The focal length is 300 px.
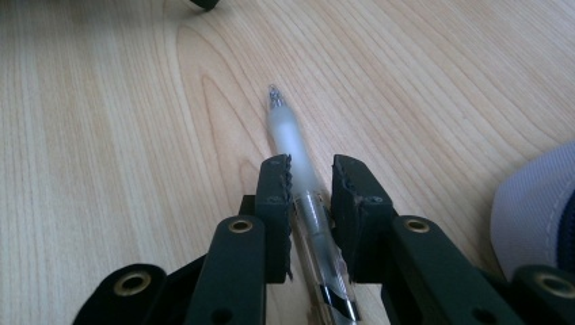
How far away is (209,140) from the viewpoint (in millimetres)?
125

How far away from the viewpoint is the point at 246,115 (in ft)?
0.431

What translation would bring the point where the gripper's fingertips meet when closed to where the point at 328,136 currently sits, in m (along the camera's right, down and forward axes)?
(0.009, -0.018, 0.016)

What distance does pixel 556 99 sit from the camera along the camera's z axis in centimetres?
14.1

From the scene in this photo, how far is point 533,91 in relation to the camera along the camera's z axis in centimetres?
14.3

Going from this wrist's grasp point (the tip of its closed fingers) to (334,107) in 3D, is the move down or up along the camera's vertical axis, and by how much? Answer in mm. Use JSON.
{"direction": "up", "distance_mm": 31}

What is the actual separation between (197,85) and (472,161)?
127mm

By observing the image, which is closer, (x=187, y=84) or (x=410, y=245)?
(x=410, y=245)

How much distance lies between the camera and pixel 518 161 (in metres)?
0.125

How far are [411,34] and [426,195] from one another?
9.3cm

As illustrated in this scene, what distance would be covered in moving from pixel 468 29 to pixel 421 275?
16.4 cm

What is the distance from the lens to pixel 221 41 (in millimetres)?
152

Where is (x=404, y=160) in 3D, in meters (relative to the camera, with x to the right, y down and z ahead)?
(0.049, -0.001, 0.123)

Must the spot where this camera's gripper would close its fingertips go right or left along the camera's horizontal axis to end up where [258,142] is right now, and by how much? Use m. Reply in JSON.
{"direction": "left", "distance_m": 0.021}

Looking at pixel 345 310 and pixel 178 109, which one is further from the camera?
pixel 178 109

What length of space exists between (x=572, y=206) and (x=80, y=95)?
0.601 ft

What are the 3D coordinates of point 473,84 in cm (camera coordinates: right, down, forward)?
(9.2, -3.8, 14.4)

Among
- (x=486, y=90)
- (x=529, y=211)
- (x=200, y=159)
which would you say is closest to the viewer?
(x=529, y=211)

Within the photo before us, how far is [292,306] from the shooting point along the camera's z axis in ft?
0.312

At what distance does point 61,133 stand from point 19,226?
4.0cm

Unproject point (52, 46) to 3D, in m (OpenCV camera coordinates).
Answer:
(-0.119, -0.058, 0.148)

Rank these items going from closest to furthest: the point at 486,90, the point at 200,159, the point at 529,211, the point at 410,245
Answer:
the point at 410,245, the point at 529,211, the point at 200,159, the point at 486,90

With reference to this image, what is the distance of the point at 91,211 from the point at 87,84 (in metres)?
0.065

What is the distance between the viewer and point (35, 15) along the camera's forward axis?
0.158m

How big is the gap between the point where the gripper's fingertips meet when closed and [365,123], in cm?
4.0

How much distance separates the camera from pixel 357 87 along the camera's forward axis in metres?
0.141

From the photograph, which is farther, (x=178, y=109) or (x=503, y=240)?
(x=178, y=109)
